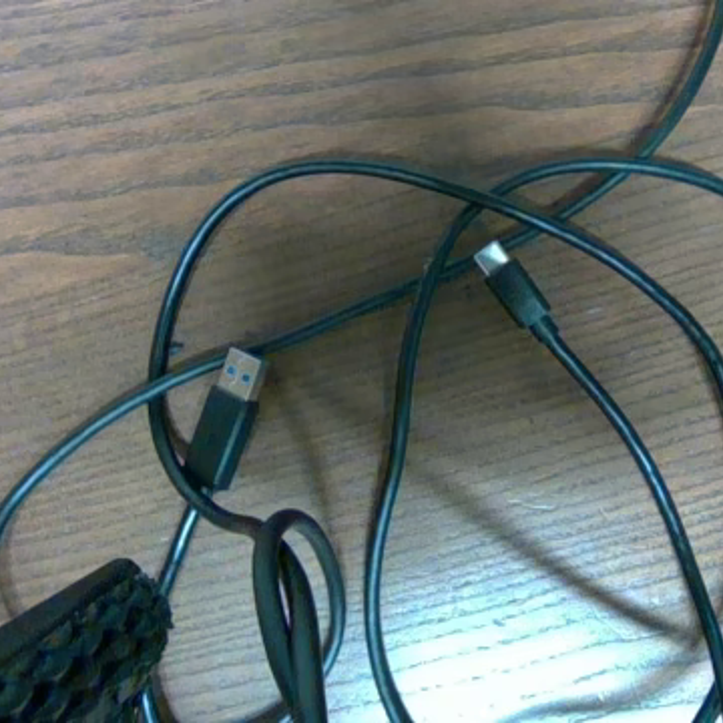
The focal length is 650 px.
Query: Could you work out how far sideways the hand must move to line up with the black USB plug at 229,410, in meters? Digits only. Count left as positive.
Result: 0.059
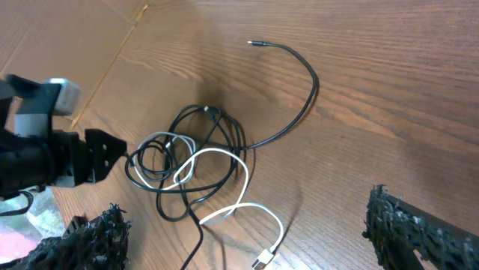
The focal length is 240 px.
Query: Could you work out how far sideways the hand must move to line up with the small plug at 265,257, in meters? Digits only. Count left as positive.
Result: -0.032
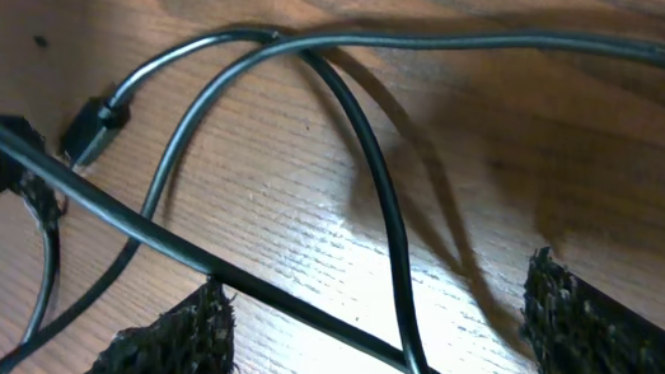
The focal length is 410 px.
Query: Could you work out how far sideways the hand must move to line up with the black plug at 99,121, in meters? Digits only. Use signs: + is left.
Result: 0.101
